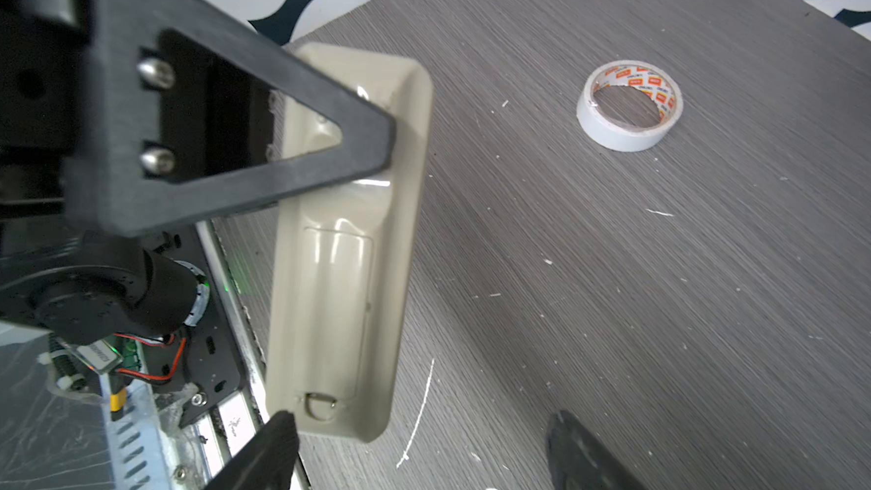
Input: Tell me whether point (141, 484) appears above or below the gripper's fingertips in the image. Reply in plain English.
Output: In the image, point (141, 484) is below the gripper's fingertips.
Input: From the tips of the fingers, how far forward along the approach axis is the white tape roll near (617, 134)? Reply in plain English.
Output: The approach-axis offset between the TCP and the white tape roll near (617, 134) is 26.8 cm.
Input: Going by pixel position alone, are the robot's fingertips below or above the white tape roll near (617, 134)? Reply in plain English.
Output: In the frame, the robot's fingertips are below the white tape roll near (617, 134).
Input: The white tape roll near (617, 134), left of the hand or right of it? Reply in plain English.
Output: The lateral correction needed for the white tape roll near (617, 134) is to the right.
